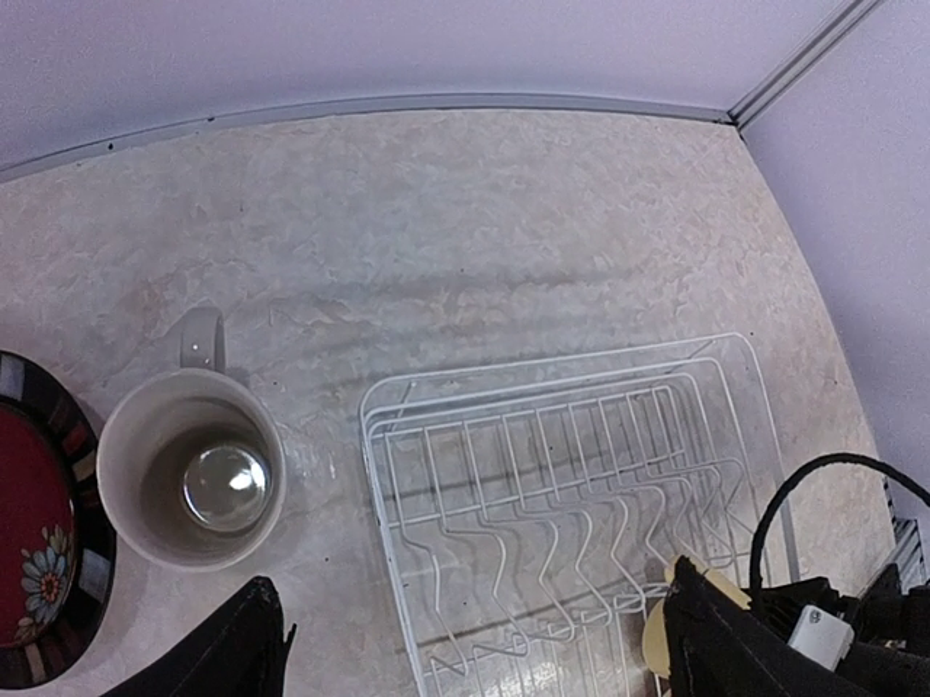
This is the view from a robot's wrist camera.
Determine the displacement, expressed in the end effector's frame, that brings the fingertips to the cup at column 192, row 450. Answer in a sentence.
It's 18.4 cm to the left, 10.9 cm down and 18.5 cm forward in the gripper's frame.
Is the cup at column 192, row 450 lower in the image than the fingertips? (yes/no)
No.
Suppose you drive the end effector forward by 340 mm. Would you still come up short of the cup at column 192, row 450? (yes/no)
No
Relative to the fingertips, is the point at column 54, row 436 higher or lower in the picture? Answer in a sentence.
The point at column 54, row 436 is higher in the picture.
